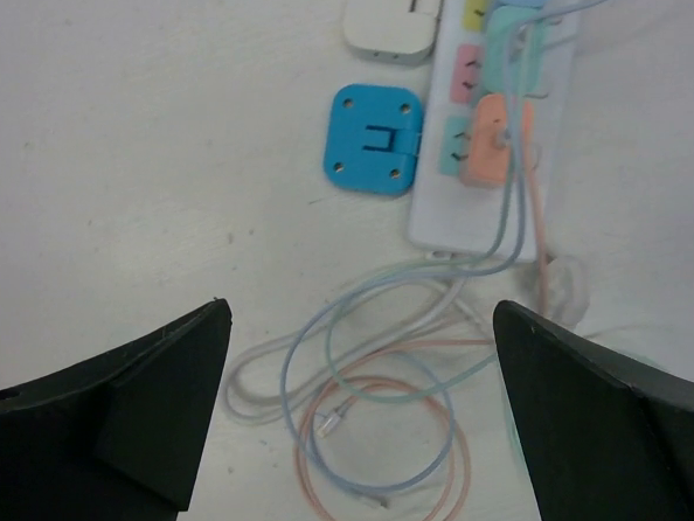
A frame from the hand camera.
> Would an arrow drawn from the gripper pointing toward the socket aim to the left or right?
right
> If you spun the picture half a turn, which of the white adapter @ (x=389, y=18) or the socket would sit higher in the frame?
the socket
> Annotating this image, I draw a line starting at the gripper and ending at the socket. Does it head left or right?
right
